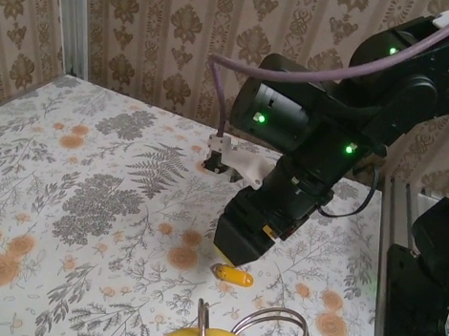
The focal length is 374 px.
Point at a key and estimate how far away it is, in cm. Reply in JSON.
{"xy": [233, 276], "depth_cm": 47.6}
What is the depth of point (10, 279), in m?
0.424
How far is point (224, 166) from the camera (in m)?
0.412
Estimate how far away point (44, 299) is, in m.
0.412
